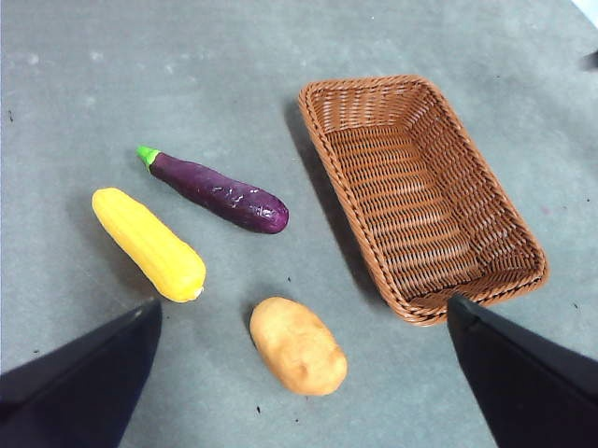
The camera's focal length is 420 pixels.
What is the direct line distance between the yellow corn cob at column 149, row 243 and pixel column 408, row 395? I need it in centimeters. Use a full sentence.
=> As the crow flies, the yellow corn cob at column 149, row 243 to pixel column 408, row 395 is 27.4 cm.
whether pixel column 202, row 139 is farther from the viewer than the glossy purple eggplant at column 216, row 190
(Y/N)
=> Y
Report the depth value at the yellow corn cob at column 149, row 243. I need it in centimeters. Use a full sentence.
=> The yellow corn cob at column 149, row 243 sits 36.5 cm from the camera.
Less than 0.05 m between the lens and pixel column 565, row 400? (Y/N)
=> N
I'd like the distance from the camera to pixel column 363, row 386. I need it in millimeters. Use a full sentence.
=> The estimated depth of pixel column 363, row 386 from the camera is 391 mm.
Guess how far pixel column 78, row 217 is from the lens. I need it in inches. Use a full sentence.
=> Pixel column 78, row 217 has a depth from the camera of 15.7 in.
